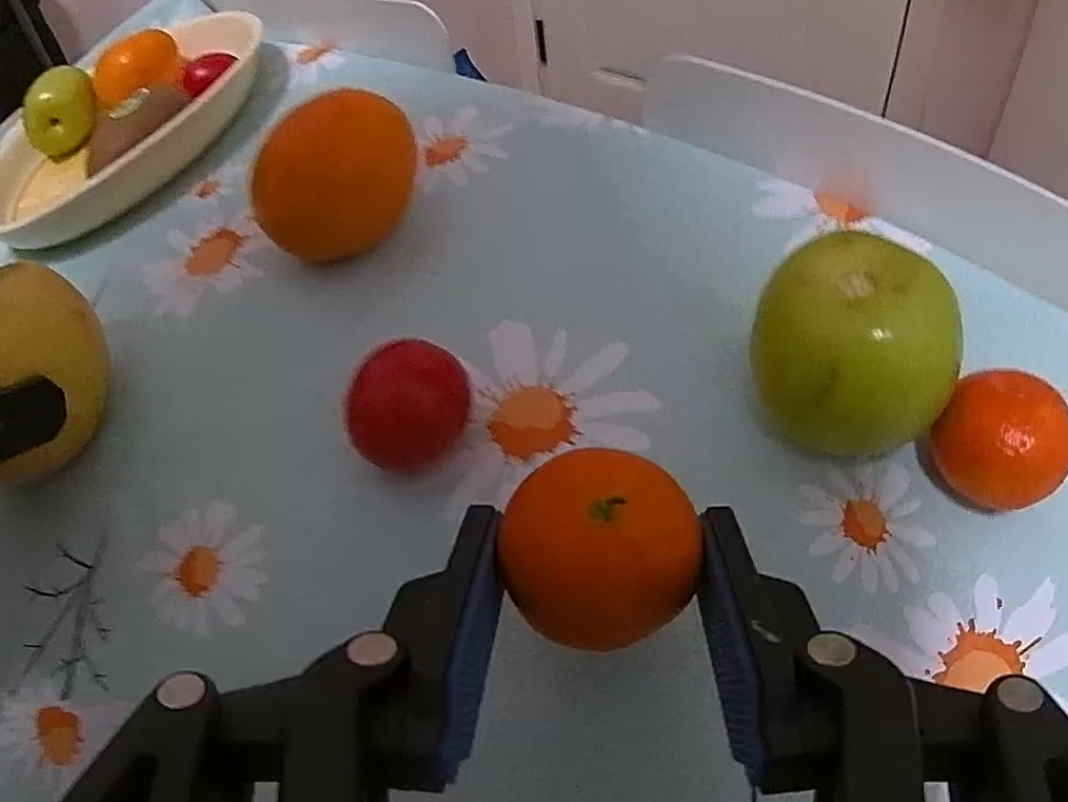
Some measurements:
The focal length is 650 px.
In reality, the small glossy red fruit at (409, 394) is 3.0 cm wide.
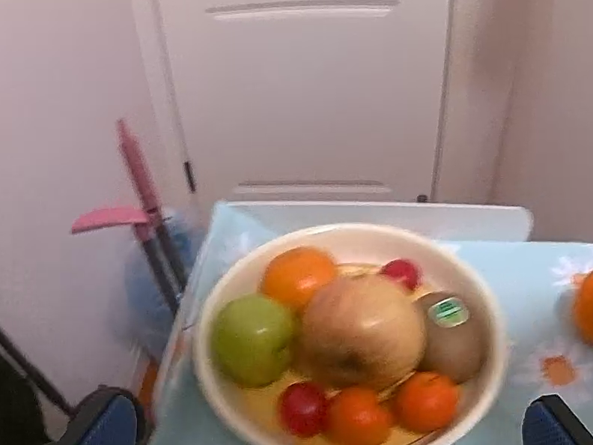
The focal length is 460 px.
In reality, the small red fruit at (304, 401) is 2.8 cm wide.
